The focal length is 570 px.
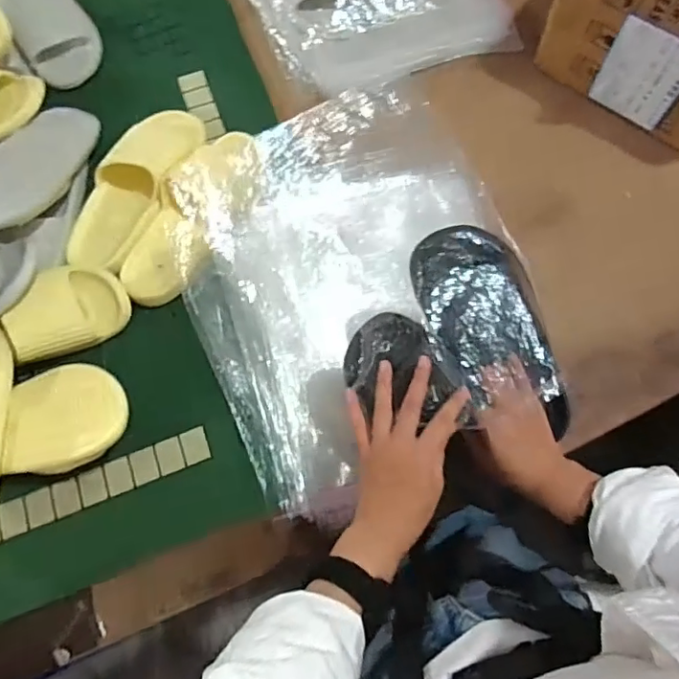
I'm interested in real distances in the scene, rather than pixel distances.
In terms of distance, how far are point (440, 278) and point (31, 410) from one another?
17.98 inches

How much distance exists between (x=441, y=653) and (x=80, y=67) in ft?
2.81

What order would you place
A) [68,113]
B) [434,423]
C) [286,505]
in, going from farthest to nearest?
[68,113] → [286,505] → [434,423]

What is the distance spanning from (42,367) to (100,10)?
0.53 m

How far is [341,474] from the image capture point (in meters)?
0.65

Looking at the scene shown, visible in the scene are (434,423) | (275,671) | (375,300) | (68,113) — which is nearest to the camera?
(275,671)

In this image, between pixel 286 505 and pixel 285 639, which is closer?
pixel 285 639

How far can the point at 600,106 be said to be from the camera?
2.581ft

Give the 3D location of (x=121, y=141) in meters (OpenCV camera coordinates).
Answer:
(-0.285, -0.263, 0.757)

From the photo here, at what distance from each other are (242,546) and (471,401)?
13.11 inches

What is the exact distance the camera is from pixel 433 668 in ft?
1.25

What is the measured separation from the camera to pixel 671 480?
44.8 cm

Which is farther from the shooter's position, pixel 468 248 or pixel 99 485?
pixel 99 485

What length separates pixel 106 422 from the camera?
2.041ft

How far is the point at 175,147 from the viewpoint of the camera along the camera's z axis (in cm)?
76.9

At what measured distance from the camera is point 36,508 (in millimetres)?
687

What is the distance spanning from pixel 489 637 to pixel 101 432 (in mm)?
432

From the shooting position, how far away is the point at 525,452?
51.6cm

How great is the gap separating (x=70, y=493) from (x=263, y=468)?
8.88 inches

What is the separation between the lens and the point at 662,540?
0.41 meters

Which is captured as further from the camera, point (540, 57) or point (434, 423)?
point (540, 57)

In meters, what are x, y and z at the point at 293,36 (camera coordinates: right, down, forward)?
(-0.066, -0.448, 0.816)

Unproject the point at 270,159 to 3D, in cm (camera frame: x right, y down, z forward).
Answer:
(-7.0, -18.8, 58.4)
